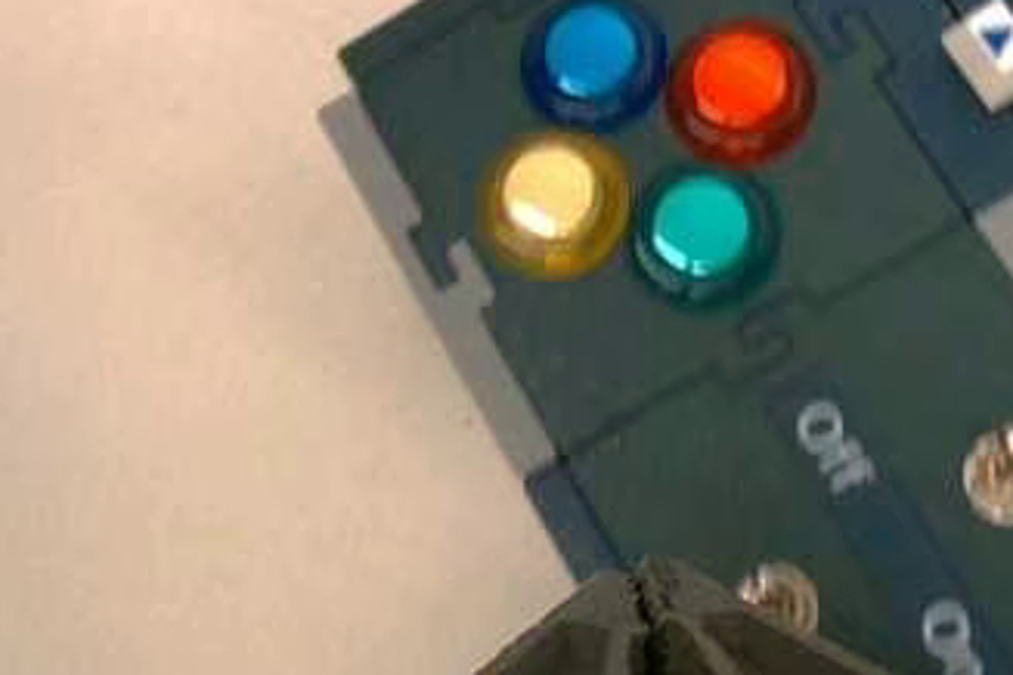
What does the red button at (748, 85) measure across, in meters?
0.030 meters

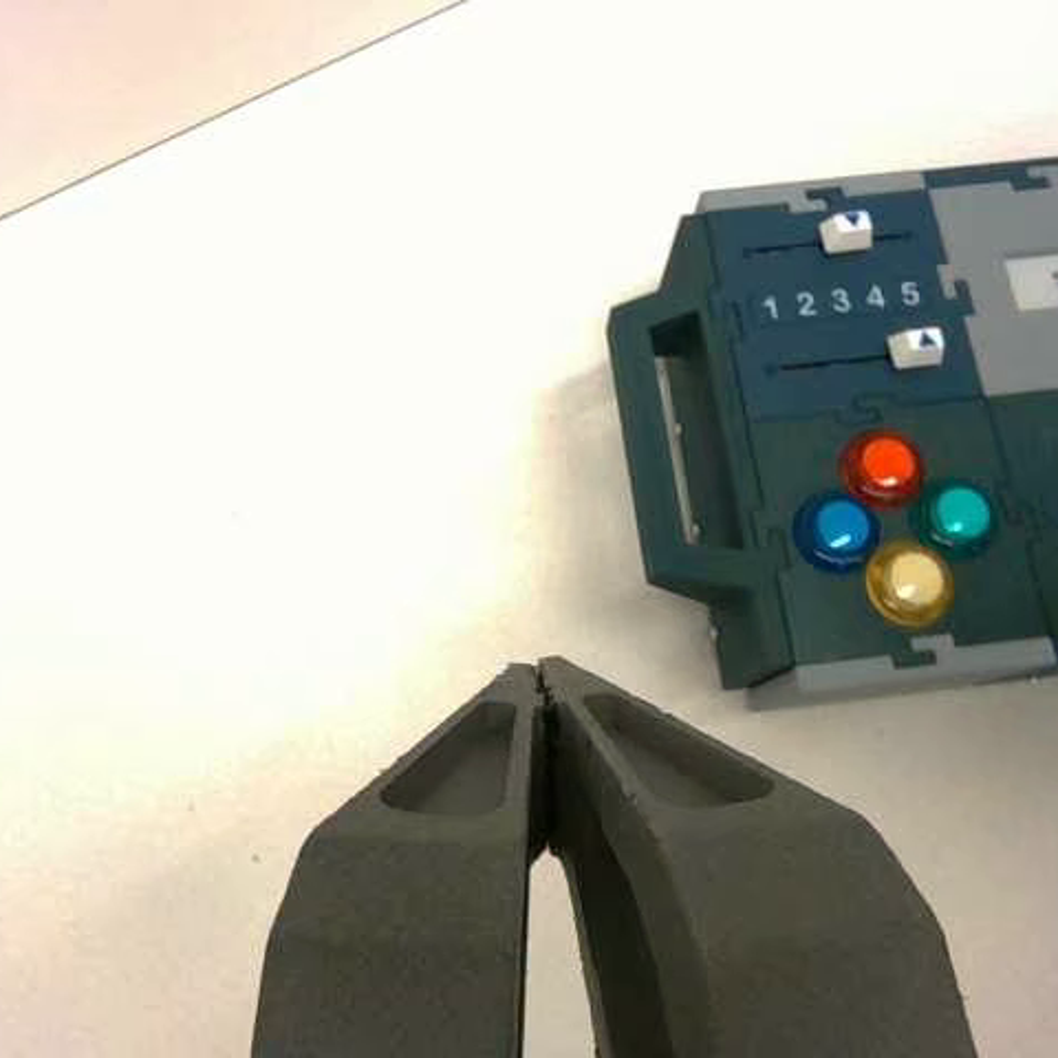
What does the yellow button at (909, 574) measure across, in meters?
0.030 meters

